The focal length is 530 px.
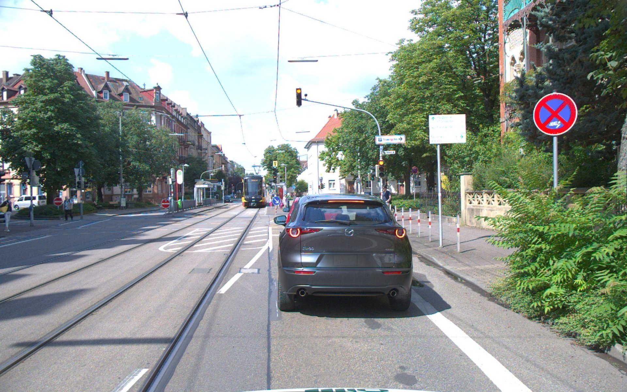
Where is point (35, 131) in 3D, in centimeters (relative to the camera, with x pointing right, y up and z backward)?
(-2308, 480, -4303)

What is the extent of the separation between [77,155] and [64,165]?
4.47ft

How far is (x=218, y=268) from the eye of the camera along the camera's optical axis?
1106 centimetres

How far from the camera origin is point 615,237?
553cm

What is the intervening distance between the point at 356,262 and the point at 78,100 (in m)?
47.6

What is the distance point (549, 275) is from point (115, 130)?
5531 cm

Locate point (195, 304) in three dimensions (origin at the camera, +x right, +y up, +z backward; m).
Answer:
(-1.72, -1.48, -7.36)

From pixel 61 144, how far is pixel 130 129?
2169 cm

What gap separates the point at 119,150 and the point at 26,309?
51518mm

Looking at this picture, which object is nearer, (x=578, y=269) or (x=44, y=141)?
(x=578, y=269)

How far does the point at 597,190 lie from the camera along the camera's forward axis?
5559 mm

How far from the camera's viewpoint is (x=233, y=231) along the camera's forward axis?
72.3 feet

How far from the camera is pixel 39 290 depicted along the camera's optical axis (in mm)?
8958

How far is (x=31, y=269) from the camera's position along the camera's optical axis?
11.6 m

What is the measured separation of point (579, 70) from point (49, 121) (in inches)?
1844

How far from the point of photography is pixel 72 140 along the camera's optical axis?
148 ft

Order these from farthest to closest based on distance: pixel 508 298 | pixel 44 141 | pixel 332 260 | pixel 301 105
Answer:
pixel 44 141
pixel 301 105
pixel 508 298
pixel 332 260

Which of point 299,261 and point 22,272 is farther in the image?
point 22,272

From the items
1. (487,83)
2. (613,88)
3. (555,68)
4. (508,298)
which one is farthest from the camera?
(487,83)

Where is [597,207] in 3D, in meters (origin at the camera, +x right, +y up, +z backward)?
(3.24, -0.16, -6.12)

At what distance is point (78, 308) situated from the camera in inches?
286

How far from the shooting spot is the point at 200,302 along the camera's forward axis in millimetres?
7532
